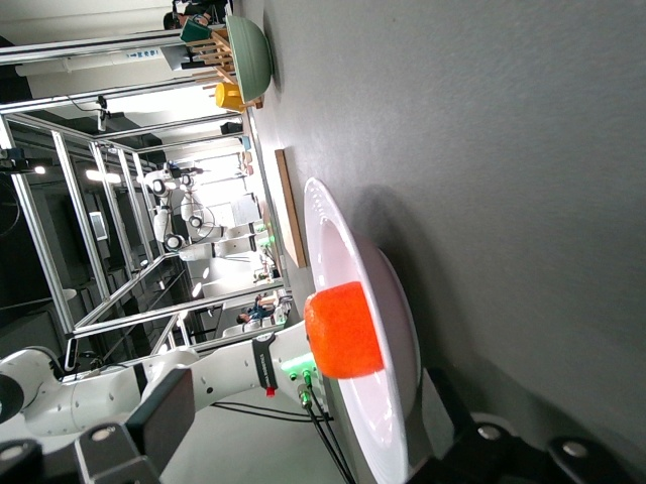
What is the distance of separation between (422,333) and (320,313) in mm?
66

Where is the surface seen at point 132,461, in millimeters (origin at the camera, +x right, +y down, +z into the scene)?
(-45, 51, 91)

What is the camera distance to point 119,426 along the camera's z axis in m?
0.112

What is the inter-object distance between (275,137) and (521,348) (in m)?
0.752

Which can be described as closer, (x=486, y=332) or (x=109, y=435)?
(x=109, y=435)

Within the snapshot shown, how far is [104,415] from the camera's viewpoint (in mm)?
809

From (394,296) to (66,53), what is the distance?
1.603 metres

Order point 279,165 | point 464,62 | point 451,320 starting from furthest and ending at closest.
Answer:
point 279,165 > point 451,320 > point 464,62

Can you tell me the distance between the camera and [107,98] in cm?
195.0

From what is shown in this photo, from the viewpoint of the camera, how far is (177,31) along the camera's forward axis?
138.9 cm

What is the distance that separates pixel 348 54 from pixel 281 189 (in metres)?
0.554

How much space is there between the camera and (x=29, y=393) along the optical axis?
2.586ft

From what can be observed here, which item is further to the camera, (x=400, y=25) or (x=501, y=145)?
(x=400, y=25)

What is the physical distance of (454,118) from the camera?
14.5 cm

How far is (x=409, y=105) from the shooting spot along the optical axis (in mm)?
180

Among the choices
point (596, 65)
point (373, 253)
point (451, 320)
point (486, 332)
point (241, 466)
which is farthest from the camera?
point (241, 466)

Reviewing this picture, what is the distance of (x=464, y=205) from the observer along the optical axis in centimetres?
15.0

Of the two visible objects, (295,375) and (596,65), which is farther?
(295,375)

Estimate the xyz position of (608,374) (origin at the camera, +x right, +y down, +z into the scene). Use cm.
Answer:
(7.2, 3.4, 9.9)

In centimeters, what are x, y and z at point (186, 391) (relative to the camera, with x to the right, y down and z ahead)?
(-5.3, 5.6, 14.6)

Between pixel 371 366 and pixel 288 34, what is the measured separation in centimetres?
37.0

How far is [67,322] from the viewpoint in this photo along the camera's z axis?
2.077 m
